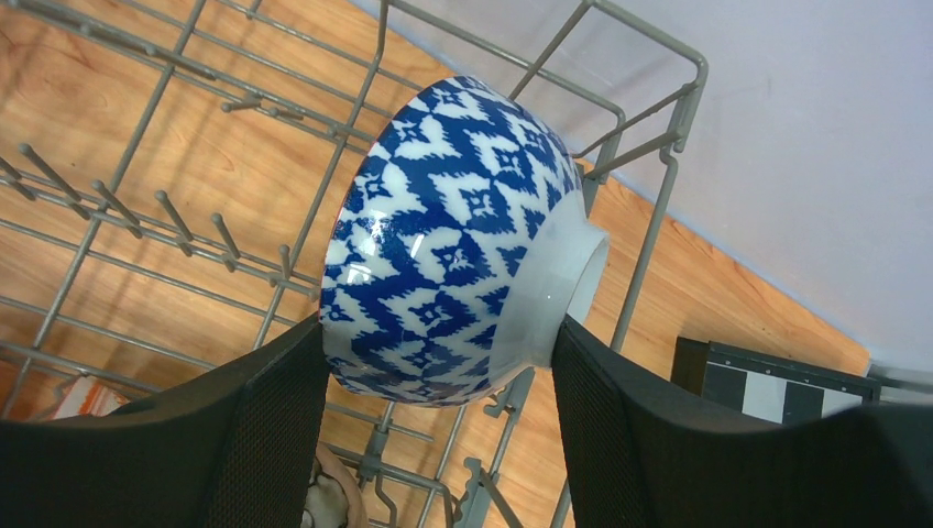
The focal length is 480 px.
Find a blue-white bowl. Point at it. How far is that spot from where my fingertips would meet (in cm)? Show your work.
Where the fingertips would meet: pixel (443, 323), depth ≈ 14.9 cm
Blue-white bowl: pixel (468, 252), depth ≈ 11.6 cm
Ahead = object depth − fingertip depth = 11.6 − 14.9 = -3.3 cm
Right of the fingertips ≈ 0.7 cm
Down from the fingertips ≈ -2.2 cm
Distance = √(ahead² + right² + down²) = √((-3.3)² + 0.7² + (-2.2)²) = 4.0 cm
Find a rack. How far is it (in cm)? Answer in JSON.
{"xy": [36, 180], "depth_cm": 28.1}
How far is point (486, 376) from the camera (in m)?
0.14
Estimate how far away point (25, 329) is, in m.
0.29
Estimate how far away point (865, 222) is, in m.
0.28
